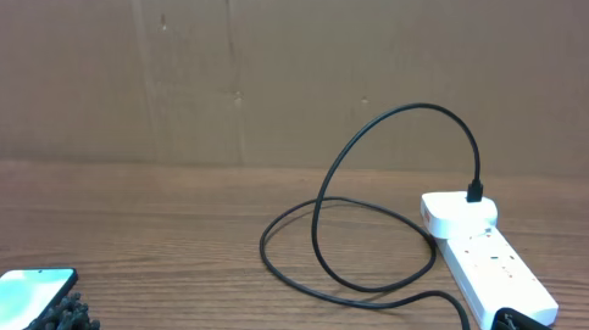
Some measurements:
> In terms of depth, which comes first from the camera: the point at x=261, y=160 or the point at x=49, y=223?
the point at x=49, y=223
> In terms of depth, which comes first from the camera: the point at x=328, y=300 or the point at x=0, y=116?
the point at x=328, y=300
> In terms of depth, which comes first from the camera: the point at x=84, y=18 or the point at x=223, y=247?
the point at x=223, y=247
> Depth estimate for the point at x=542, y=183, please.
22.4 inches
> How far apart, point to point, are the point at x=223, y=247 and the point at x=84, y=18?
16.3 inches
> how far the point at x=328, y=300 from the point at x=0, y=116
25.8 inches
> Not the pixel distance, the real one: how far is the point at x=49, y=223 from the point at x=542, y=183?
26.7 inches
